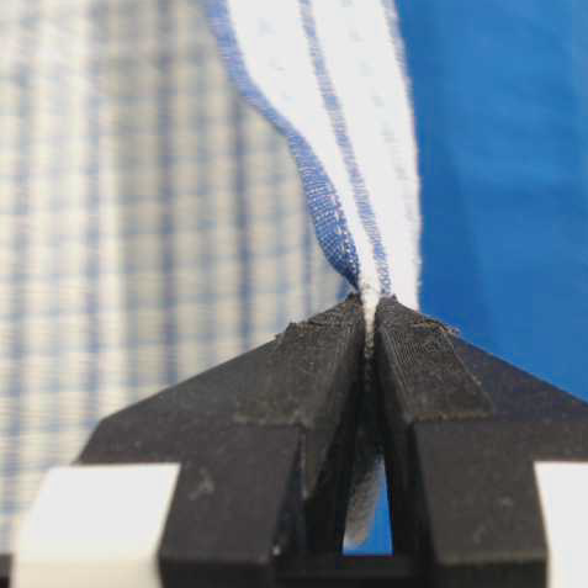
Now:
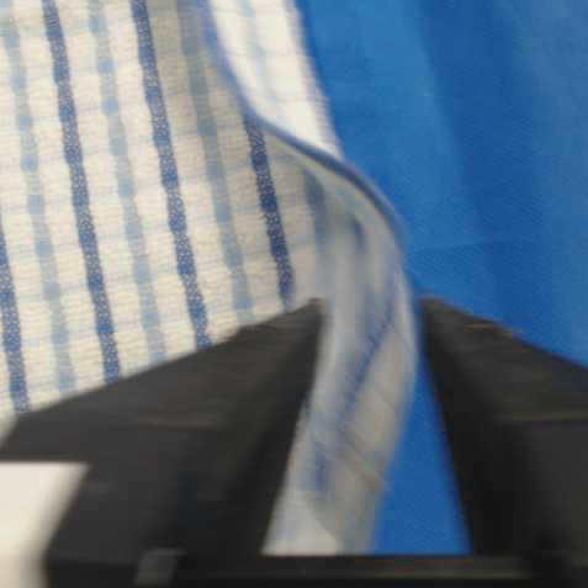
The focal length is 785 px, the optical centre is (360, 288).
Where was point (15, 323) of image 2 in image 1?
[253, 287]
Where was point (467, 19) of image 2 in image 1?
out of view
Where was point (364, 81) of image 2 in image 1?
[563, 113]
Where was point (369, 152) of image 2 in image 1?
[565, 171]
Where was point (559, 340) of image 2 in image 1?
out of view
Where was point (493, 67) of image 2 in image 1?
out of view
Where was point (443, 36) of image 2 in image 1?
out of view
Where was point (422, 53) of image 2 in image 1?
out of view
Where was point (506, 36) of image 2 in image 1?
out of view
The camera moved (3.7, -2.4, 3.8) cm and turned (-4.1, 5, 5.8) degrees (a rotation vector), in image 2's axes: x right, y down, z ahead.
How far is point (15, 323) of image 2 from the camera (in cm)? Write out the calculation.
Match in image 1: (253, 287)
Lens distortion: small
Without the rotation = (253, 287) rotated by (4.1, -5, -5.8) degrees = (180, 245)
Parallax in x = 180 − 15 = 165 px
Pixels from centre = 180 − 360 = -180 px
Depth = (focal length × move right − pixels from centre × move ahead) ÷ parallax = (785 × 3.7 − (-180) × 3.8) ÷ 165 = (2904.5 − (-684)) ÷ 165 = 3588.5 ÷ 165 = 21.7 cm
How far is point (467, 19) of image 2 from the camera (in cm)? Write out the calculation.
Match in image 1: out of view, so can't triangulate
Estimated depth ≈ 22.9 cm
